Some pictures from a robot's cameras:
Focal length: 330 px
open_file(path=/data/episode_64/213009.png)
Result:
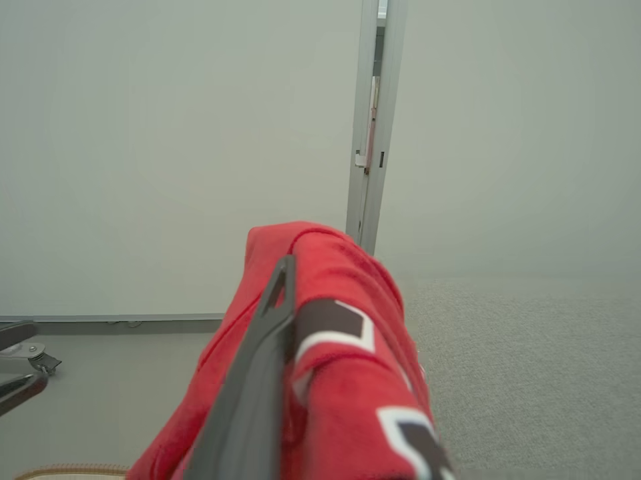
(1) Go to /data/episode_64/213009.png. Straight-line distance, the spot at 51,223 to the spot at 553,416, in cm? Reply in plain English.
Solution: Around 92.4 centimetres.
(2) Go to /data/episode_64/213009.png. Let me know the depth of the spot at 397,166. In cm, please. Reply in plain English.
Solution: The camera is 74.6 centimetres from the spot at 397,166.
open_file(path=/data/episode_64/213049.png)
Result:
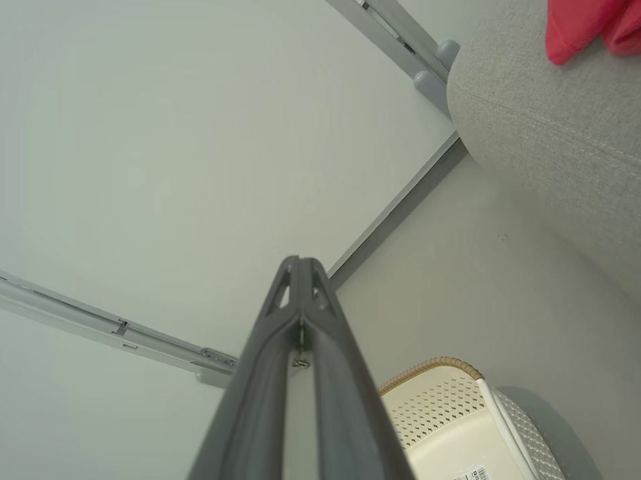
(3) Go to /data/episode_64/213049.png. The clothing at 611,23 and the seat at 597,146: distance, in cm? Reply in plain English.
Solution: It's about 7.2 centimetres.
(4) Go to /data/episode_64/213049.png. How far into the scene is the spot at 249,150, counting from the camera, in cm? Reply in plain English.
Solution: Looks like 71.4 centimetres.
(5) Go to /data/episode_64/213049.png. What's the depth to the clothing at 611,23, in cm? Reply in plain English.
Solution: Maybe 19.9 centimetres.
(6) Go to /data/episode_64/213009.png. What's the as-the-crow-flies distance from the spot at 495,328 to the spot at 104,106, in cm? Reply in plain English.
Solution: About 77.2 centimetres.
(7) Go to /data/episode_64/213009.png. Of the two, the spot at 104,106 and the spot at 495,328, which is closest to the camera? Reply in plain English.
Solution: I'd say the spot at 495,328.
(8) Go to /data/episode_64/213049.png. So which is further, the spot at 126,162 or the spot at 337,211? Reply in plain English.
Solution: Probably the spot at 337,211.
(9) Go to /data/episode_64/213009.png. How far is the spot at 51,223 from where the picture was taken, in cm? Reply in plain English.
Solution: Approximately 68.7 centimetres.
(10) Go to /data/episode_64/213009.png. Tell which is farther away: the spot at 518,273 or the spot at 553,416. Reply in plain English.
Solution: The spot at 518,273 is further away.
